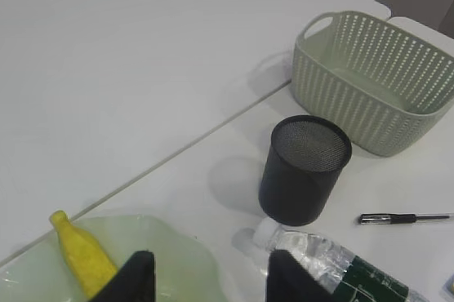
claw tip to the pale green plate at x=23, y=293 distance - 31.4 cm
estimated depth of the yellow banana - 37.9 cm
the yellow banana offset from gripper (L/R) - 11.5 cm to the left
